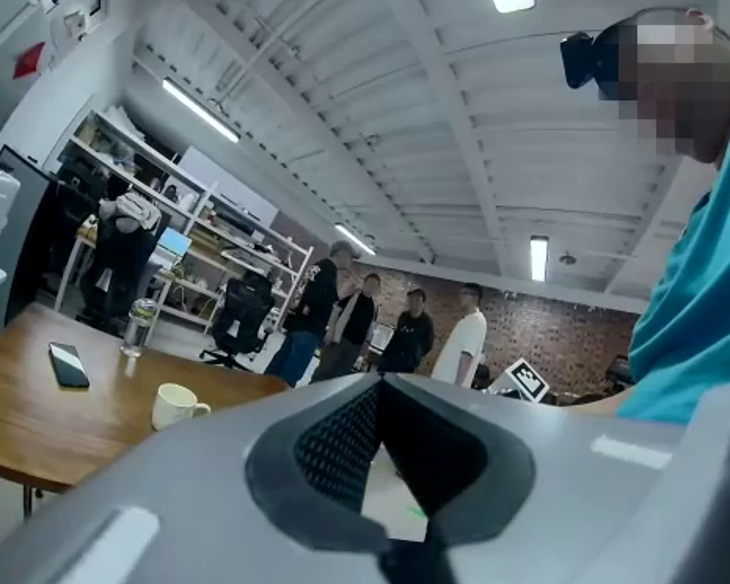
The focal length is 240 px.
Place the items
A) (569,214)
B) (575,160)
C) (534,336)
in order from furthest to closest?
(534,336), (569,214), (575,160)

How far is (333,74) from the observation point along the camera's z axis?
230.1 centimetres

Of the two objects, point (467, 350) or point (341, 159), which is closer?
point (467, 350)

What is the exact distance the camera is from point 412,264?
5.989m

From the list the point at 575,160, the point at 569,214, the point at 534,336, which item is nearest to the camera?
the point at 575,160

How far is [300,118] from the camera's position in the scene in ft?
9.632

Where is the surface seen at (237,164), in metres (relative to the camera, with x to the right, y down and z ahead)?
(-3.098, -2.986, 4.819)

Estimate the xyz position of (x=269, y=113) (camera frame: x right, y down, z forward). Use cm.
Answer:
(-178.2, -315.3, 341.4)

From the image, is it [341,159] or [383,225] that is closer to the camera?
[341,159]

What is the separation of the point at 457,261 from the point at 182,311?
5.902m

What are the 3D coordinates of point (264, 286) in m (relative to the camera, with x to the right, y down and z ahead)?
(-1.293, -0.055, 2.941)

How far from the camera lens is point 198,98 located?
325.0 cm

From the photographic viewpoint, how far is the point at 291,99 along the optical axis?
2.729m

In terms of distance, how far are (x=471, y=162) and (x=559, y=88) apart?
52.64 inches

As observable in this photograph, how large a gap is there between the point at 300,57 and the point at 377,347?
4.897m

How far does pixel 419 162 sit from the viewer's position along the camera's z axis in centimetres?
326.9

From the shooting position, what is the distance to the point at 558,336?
12.766 ft

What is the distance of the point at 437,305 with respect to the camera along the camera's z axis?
17.603 feet

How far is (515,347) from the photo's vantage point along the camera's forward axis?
4.295 meters

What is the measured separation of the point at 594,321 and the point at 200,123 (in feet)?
30.244

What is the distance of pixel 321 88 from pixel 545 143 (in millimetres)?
3059

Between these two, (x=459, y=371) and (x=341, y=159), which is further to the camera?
(x=341, y=159)

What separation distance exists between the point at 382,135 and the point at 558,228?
127.90 inches
